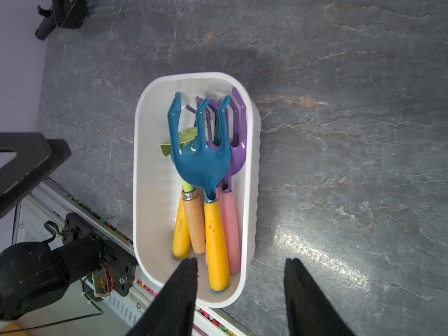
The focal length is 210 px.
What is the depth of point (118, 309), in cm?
40.1
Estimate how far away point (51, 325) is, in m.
0.48
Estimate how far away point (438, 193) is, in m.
0.21
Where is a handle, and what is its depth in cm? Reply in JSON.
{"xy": [216, 245], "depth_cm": 24.8}
